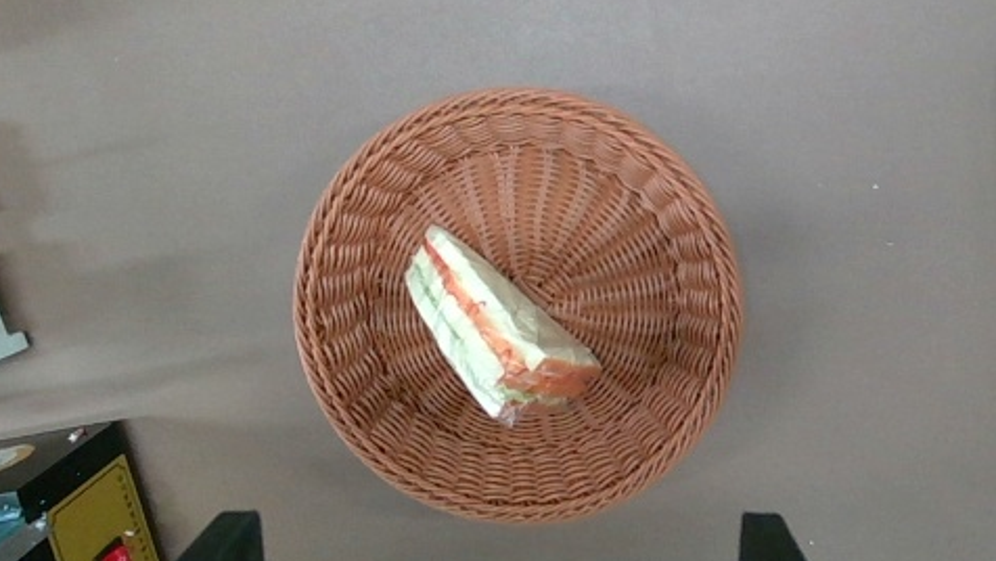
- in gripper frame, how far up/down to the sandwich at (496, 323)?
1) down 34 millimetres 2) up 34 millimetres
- 1
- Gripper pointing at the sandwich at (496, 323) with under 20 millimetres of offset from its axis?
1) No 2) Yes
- 1
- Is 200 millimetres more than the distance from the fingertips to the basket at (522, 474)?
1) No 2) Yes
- 1
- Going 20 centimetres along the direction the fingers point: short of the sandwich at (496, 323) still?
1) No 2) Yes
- 2
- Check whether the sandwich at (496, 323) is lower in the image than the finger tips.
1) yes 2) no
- 2
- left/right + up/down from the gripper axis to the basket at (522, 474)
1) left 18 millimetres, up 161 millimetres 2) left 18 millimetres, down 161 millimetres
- 2
